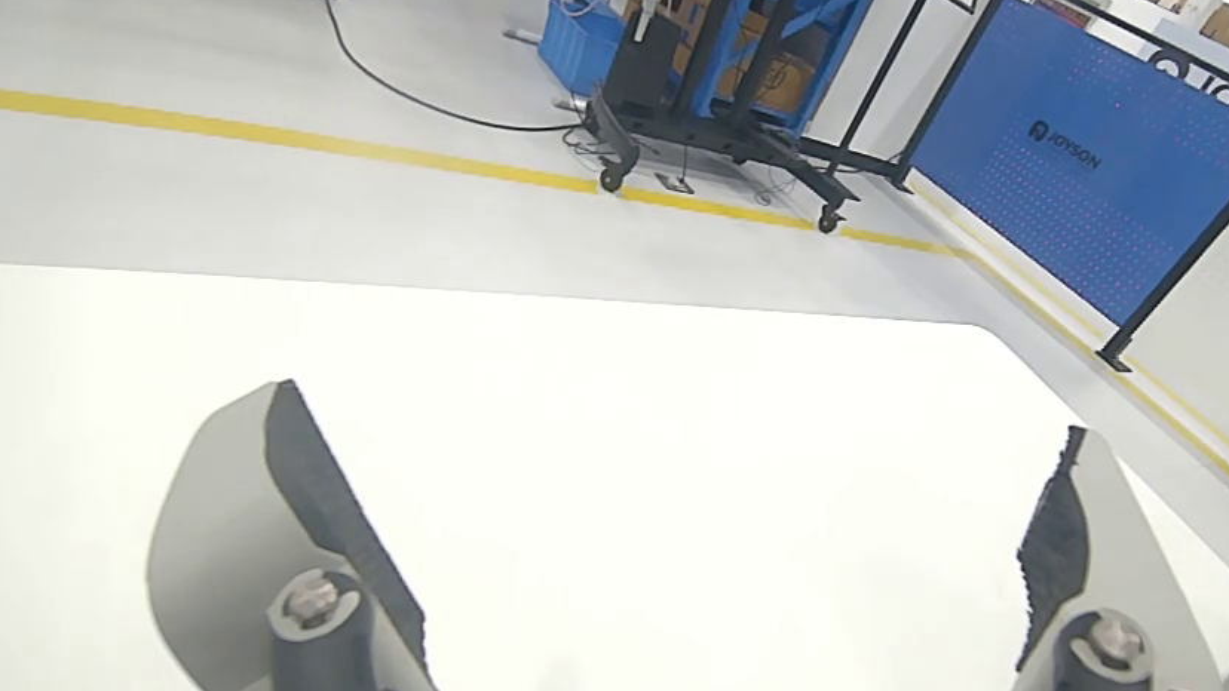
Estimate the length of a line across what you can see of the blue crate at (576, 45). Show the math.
True size ≈ 34.7 cm
Opposite edges: (569, 90), (589, 8)
Apparent size = √((589 - 569)² + (90 - 8)²) = 84 px
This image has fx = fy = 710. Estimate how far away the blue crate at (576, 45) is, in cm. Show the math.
Depth = focal length × true size / apparent size = 710 × 34.7 / 84 = 293.3 cm
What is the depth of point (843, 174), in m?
3.676
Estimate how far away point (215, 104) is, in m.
1.679
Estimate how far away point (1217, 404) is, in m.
2.829
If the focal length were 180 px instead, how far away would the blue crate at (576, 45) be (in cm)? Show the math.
Depth = focal length × true size / apparent size = 180 × 34.7 / 84 = 74.4 cm
